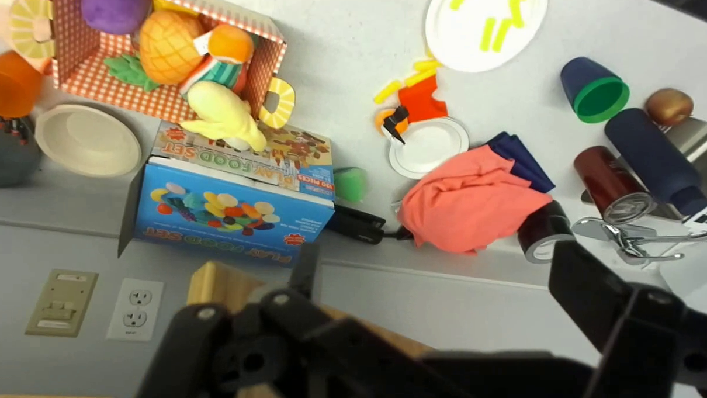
| distant one of the spot at x=215, y=37, the counter seen at x=336, y=67 | counter seen at x=336, y=67 |
| additional distance the spot at x=678, y=280 beyond the spot at x=13, y=336 (meters) | 0.60 |
| nearest to cam (the spot at x=18, y=81|the spot at x=24, y=190) | spot at x=18, y=81 |
| Euclidean the counter seen at x=336, y=67–the spot at x=215, y=37 (meters) | 0.22 |
